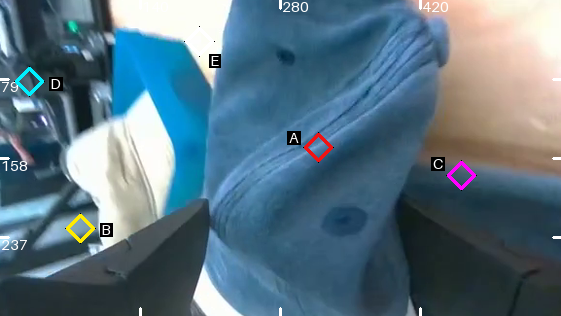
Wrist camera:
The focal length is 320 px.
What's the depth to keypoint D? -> 540 mm.
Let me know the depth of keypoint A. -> 101 mm.
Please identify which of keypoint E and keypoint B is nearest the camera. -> Keypoint E.
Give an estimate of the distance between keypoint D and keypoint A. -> 643 mm.
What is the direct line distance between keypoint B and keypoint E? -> 554 mm.
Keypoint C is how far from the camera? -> 128 mm.
